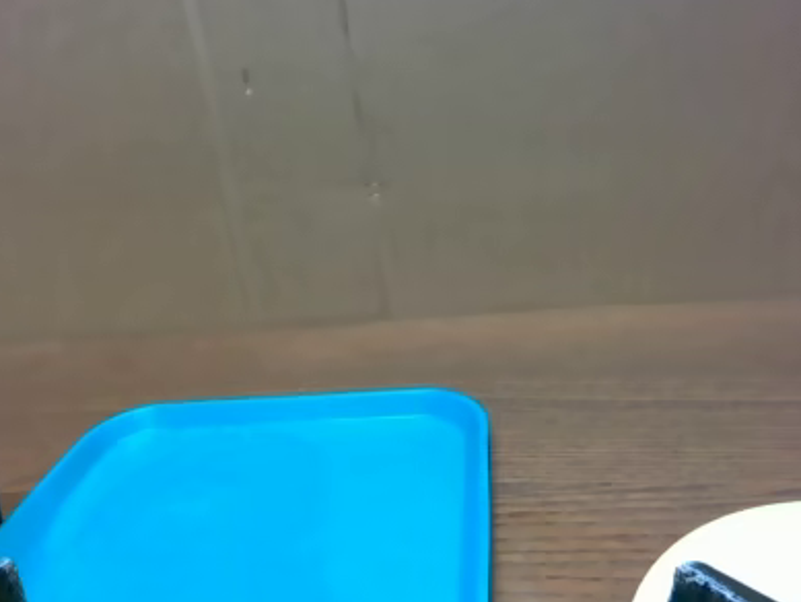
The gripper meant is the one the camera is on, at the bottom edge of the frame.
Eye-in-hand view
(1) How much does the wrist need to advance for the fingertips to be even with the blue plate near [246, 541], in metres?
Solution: Approx. 0.232 m.
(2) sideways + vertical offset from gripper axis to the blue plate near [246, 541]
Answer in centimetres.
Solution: The alignment correction needed for the blue plate near [246, 541] in the end effector's frame is 5.7 cm left and 18.7 cm down.
